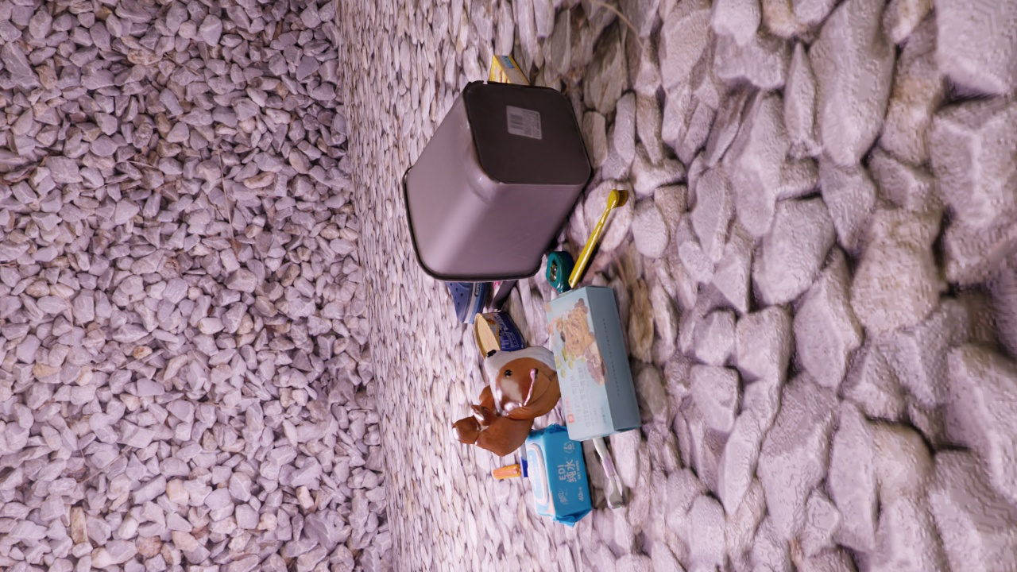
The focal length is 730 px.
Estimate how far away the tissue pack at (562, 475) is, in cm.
102.2
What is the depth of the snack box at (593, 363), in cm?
86.3
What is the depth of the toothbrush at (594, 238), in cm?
88.9
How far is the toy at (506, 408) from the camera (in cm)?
99.8
